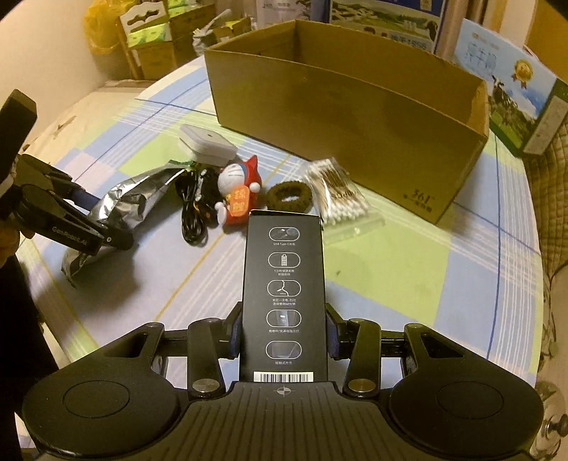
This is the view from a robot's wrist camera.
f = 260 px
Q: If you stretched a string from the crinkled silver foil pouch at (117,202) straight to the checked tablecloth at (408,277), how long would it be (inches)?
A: Around 11.4 inches.
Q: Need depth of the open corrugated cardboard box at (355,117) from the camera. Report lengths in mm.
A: It's about 227 millimeters away.
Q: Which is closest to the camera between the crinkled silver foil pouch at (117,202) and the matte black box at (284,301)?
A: The matte black box is closer.
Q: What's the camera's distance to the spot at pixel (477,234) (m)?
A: Maybe 0.260 meters.
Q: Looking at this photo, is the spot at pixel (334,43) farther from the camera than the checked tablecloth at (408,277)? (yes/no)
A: Yes.
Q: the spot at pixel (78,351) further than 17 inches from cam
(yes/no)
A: No.
